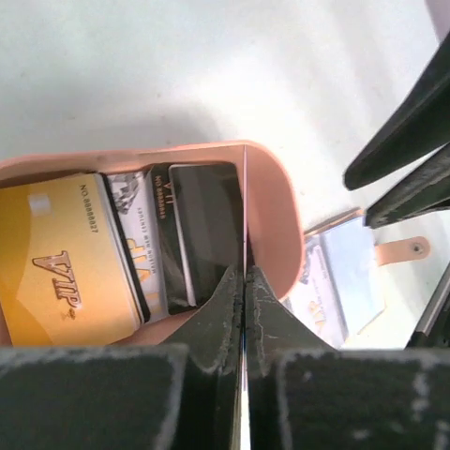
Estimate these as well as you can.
what's the forward distance to the glossy dark card located at (207, 225) from the fingertips along the gripper's axis
Round it. Use a full sentence.
To be level with the glossy dark card located at (207, 225), the gripper must still advance 8 centimetres.
Along the gripper's forward direction, how far do the fingertips have left to the card holder located at (402, 250)? Round it. Use a full sentence.
The card holder located at (402, 250) lies ahead of the gripper tips, along the gripper axis, by 14 centimetres.
If we only count the gripper's forward direction, how far is the golden-yellow card located at (52, 258) from the fingertips? Round it. Use a full sentence.
Moving straight along its axis, the tool tip reaches the level of the golden-yellow card located at (52, 258) after 3 centimetres.
Is the arm lined up on the glossy dark card located at (207, 225), give or take 3 centimetres?
no
Along the approach vector, what's the offset from the TCP to the peach-orange tray located at (277, 225)? Round it. Use a full sentence.
Along where the gripper points, the separation between its tips and the peach-orange tray located at (277, 225) is 9 centimetres.
For this image, determine the depth of the white card located at (131, 234). Round it. Use a full sentence.
The estimated depth of the white card located at (131, 234) from the camera is 22 centimetres.
left or right for the golden-yellow card located at (52, 258)
Use a full sentence.
From the hand's current position, the golden-yellow card located at (52, 258) is to the left.
